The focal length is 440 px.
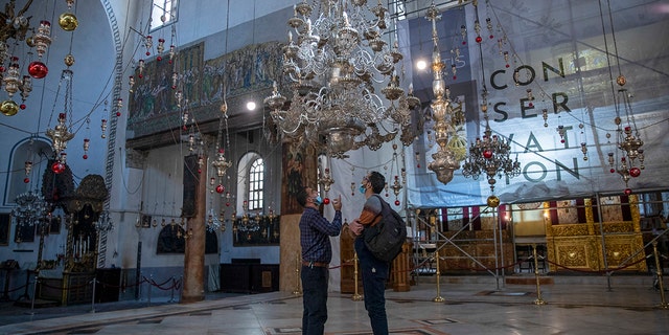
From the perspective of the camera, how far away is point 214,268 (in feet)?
59.5

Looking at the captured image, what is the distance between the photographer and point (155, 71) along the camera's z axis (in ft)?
51.6

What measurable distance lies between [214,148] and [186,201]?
218 cm

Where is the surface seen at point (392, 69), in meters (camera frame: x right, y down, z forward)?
(0.89, -1.50, 6.80)

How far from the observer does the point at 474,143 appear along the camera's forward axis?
10953 mm

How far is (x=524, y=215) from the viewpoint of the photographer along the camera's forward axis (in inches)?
611

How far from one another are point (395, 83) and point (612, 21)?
643cm

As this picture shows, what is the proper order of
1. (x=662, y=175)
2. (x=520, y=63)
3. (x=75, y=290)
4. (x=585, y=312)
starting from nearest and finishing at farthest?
(x=585, y=312), (x=662, y=175), (x=520, y=63), (x=75, y=290)

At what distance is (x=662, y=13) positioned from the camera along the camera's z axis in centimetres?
949

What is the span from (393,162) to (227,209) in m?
9.44

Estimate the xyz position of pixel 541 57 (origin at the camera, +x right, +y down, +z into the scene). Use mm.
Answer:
(5021, -2669, 10719)

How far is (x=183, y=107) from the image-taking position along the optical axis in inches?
565

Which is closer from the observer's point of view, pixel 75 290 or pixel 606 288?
pixel 606 288

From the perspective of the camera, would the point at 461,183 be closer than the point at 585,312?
No

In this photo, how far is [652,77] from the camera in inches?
371

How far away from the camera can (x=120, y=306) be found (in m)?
13.7

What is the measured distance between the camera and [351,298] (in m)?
8.92

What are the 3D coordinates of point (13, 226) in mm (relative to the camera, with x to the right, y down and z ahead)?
(-12030, 2210, 16578)

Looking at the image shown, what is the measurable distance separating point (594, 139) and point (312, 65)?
6.56 meters

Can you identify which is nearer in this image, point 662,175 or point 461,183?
point 662,175

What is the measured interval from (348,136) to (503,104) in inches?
226

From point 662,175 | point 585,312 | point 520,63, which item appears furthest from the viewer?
point 520,63

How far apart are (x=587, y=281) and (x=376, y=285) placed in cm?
962
